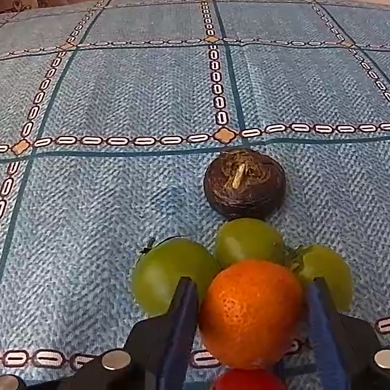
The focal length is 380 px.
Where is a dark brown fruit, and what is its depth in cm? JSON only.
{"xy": [245, 185], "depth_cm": 17.2}
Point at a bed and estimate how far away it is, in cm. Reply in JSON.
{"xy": [106, 173], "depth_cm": 19.4}
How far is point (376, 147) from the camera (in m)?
0.227
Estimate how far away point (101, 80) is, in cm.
24.6
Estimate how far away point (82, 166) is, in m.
0.194
